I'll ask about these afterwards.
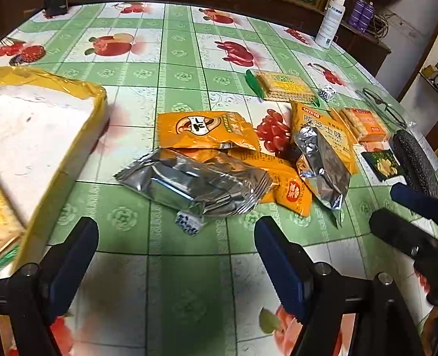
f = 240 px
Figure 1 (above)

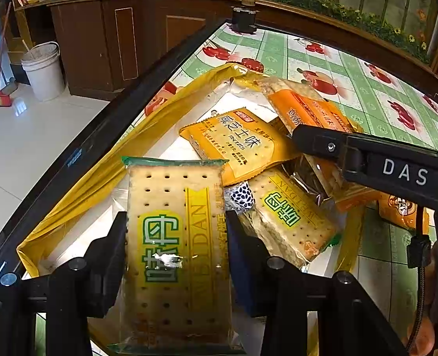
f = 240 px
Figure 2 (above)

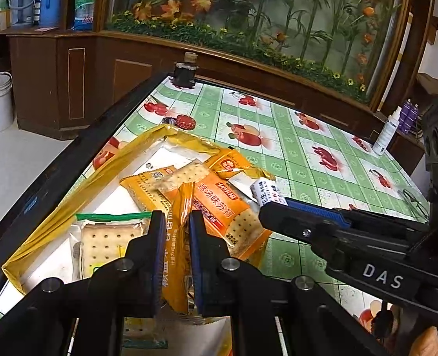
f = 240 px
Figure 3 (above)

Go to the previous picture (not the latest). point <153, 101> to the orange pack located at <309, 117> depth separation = 98mm
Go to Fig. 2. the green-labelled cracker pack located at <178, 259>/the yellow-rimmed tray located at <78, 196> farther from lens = the yellow-rimmed tray
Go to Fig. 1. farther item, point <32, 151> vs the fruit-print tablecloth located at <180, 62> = the fruit-print tablecloth located at <180, 62>
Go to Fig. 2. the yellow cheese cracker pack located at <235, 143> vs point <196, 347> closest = point <196, 347>
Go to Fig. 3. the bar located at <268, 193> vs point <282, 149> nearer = the bar located at <268, 193>
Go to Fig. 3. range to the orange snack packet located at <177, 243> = 115mm
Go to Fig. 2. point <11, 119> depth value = 1233mm
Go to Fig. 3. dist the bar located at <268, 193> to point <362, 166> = 524mm
